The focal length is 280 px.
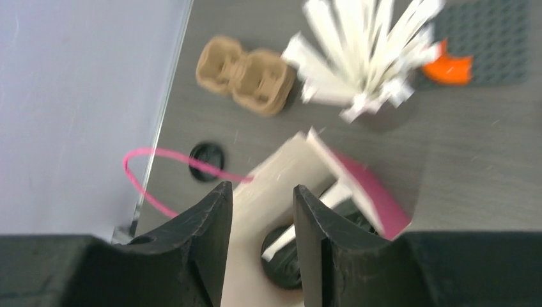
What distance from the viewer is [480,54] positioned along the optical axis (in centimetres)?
39.5

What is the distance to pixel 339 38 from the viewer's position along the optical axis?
32.8 cm

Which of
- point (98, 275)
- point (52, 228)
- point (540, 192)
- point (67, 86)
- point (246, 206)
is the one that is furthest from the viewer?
point (52, 228)

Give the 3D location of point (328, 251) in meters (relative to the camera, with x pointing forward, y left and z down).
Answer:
(0.066, -0.015, 0.023)

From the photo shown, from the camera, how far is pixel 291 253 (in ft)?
1.251

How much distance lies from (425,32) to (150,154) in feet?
2.272

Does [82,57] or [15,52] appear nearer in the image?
[15,52]

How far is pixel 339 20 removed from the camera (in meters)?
0.319

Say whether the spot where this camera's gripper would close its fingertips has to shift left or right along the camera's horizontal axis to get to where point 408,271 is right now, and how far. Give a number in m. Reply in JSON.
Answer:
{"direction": "right", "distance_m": 0.022}

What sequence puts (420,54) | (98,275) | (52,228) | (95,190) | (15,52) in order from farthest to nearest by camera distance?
(95,190) → (52,228) → (15,52) → (420,54) → (98,275)

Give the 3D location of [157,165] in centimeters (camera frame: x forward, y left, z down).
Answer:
(71.5, 28.5, 2.2)

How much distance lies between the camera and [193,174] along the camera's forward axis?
2.071 feet

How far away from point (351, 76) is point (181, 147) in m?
0.467

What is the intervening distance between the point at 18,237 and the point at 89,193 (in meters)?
0.773

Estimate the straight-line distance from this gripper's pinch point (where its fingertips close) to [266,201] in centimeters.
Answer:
17.6

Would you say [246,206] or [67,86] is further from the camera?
[67,86]

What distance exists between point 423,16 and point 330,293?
273 millimetres

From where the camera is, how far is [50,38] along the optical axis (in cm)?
54.5

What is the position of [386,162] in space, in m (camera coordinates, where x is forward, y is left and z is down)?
(0.450, -0.194, 0.010)

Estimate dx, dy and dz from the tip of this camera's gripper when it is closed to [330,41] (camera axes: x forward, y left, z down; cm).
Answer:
(17.2, -7.6, -15.3)

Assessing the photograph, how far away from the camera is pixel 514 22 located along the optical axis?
38.2 centimetres

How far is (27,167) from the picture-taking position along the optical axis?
561 millimetres

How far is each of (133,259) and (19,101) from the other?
678mm

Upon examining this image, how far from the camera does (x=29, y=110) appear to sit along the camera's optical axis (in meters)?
0.544

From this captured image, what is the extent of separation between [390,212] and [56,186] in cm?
69.0

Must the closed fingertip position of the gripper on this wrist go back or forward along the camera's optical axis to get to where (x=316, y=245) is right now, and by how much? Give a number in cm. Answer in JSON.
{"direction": "back", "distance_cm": 6.9}

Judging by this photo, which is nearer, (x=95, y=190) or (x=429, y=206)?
(x=429, y=206)
